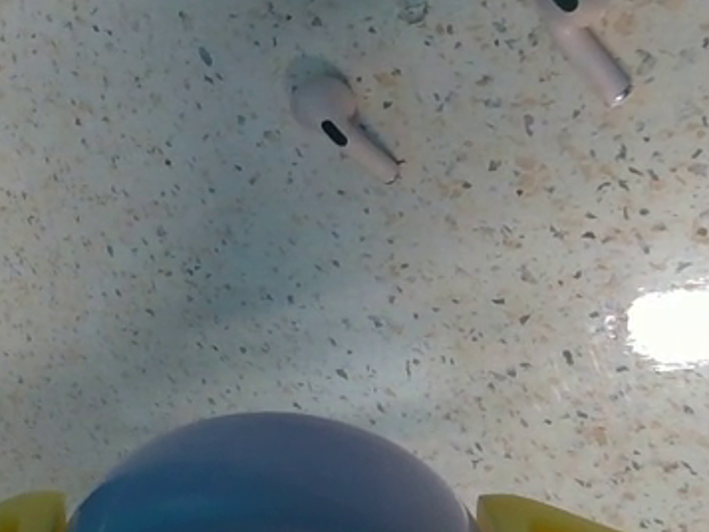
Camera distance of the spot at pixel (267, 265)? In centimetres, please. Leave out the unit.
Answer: 24.0
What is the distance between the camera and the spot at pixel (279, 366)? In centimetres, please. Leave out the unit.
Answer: 26.1
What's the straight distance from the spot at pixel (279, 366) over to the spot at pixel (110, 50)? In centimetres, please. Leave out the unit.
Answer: 11.5
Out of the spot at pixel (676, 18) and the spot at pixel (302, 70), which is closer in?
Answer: spot at pixel (676, 18)
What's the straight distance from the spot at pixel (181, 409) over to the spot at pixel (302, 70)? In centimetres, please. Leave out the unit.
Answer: 15.9
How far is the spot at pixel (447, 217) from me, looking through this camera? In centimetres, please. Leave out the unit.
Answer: 20.1
